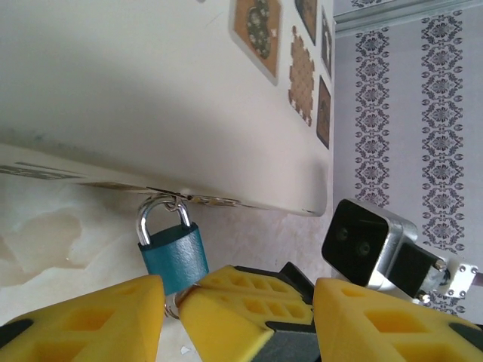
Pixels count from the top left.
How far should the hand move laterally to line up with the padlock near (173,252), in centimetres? Close to 2.6 cm left.
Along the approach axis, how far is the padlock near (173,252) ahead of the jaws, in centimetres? Looks like 2.5 cm.
